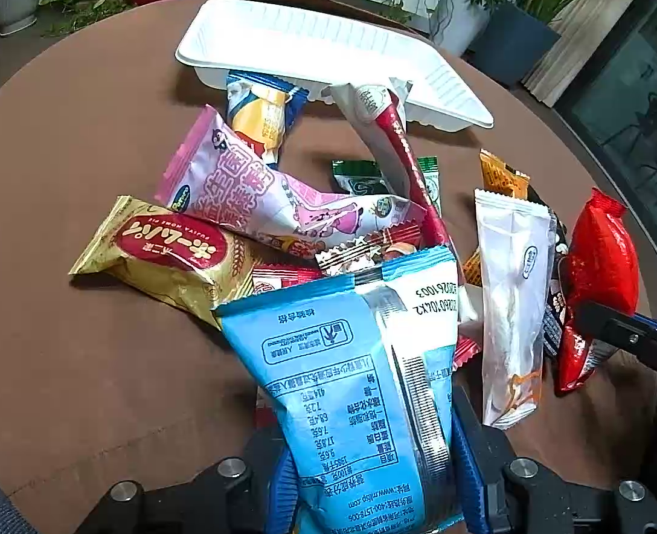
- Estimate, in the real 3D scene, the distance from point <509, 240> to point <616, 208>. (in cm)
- Straight line: 9.3 cm.
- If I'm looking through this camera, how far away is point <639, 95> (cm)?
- I'd estimate 194.6 cm.
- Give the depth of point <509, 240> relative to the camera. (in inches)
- Roughly 7.0 in from the viewpoint.
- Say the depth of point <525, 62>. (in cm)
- 205.3 cm, roughly.
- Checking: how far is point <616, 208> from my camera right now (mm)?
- Close to 184 mm.
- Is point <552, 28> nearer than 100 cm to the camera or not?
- No.
